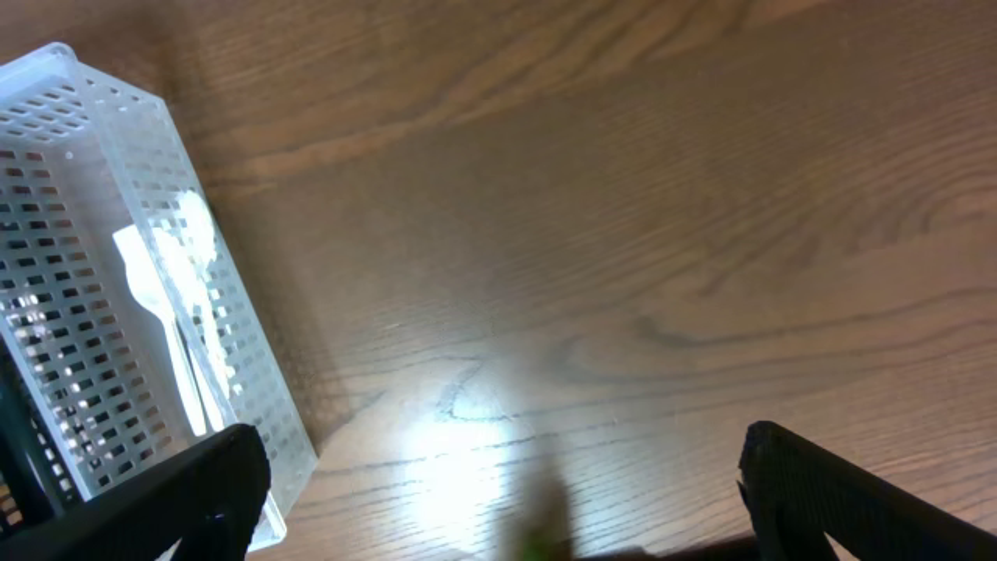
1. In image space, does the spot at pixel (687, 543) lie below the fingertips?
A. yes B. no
A.
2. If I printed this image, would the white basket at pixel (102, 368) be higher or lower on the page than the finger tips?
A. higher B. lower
A.
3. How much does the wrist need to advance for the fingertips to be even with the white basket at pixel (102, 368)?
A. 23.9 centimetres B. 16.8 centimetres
A.
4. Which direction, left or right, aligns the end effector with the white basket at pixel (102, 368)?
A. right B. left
B.
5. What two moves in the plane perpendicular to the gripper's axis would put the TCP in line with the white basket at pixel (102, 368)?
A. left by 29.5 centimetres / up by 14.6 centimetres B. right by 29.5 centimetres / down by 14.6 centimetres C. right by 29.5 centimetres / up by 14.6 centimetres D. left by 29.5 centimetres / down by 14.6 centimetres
D.
